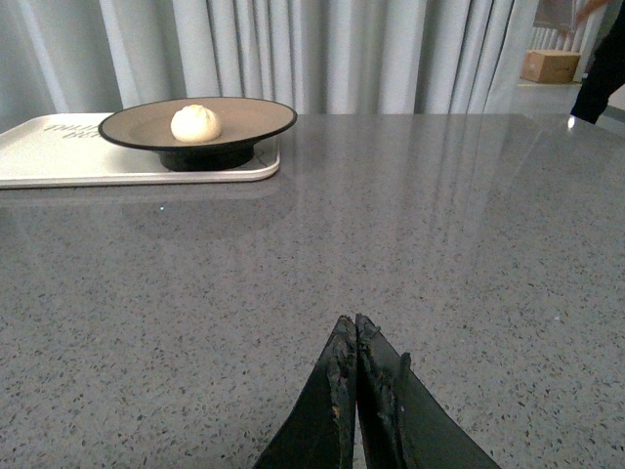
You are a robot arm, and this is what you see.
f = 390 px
deeper object, pixel (471, 349) vs pixel (406, 266)	pixel (406, 266)
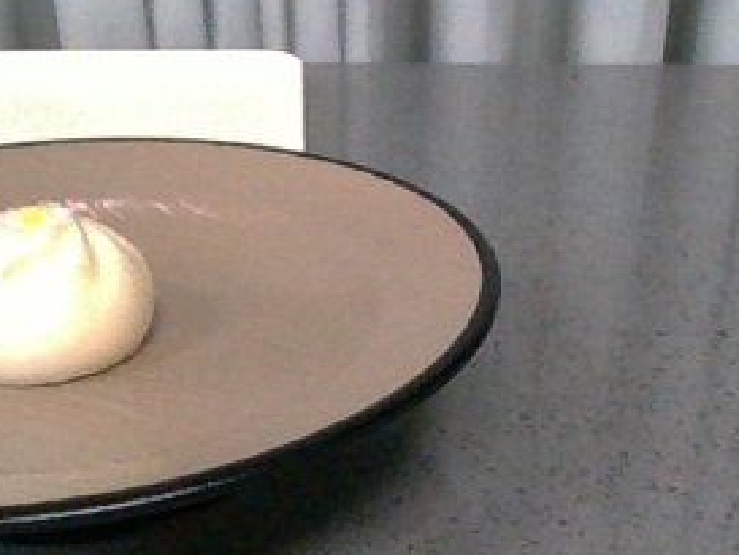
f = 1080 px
deeper object, pixel (494, 388) vs pixel (596, 531)	pixel (494, 388)
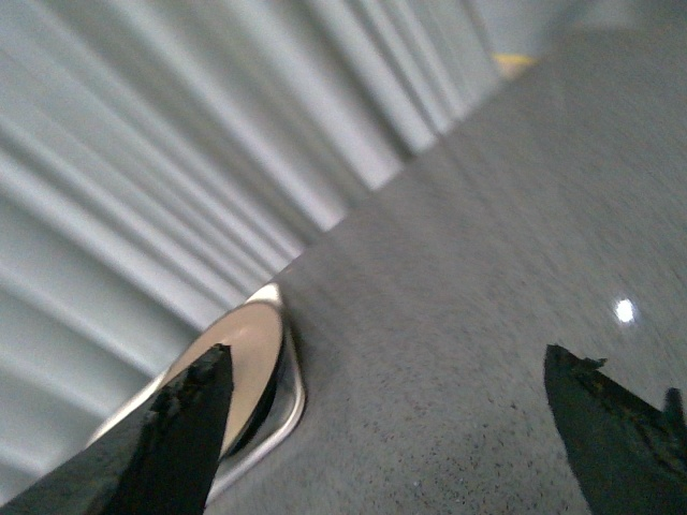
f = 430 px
deeper object, pixel (678, 180) vs pixel (176, 225)	pixel (176, 225)
